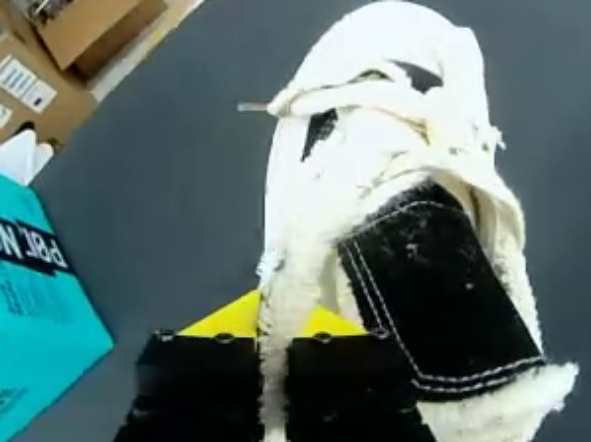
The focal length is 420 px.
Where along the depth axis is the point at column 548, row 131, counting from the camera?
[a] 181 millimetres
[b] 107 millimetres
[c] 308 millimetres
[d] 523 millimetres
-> [c] 308 millimetres
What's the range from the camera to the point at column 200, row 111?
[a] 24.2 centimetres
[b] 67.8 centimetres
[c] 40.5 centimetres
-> [c] 40.5 centimetres
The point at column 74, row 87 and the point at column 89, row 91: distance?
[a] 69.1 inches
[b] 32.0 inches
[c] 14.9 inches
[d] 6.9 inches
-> [d] 6.9 inches
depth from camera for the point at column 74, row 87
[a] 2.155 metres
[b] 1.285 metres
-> [b] 1.285 metres
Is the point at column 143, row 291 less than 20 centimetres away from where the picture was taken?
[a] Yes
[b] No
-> [b] No
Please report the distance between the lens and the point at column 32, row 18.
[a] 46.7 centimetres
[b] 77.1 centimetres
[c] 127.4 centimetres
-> [c] 127.4 centimetres
